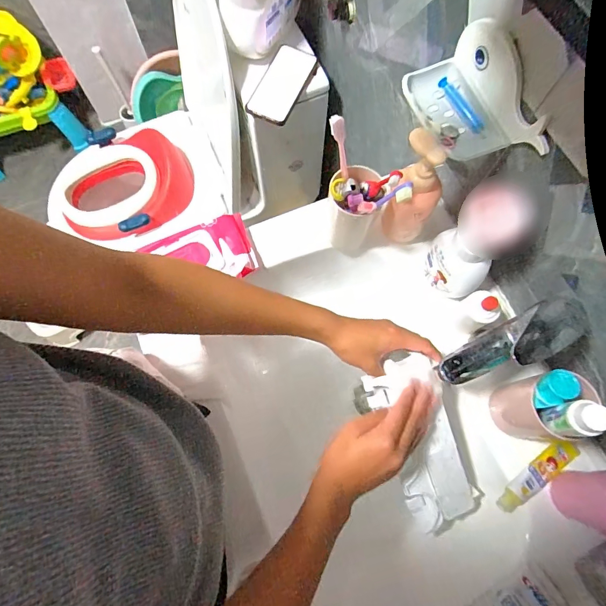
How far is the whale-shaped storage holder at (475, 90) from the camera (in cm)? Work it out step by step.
Endpoints: (483, 18), (540, 155)
Real size ≈ 15.9 cm
Apparent size = sqrt((540 - 483)^2 + (155 - 18)^2) = 148 px
Focal length ≈ 380 px
Distance from the camera = focal length * real size / apparent size = 380 * 15.9 / 148 = 40.8 cm
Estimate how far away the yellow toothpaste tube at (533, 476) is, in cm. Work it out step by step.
Endpoints: (501, 510), (572, 443)
Real size ≈ 12.2 cm
Apparent size = sqrt((572 - 501)^2 + (510 - 443)^2) = 98 px
Distance from the camera = focal length * real size / apparent size = 380 * 12.2 / 98 = 47.3 cm
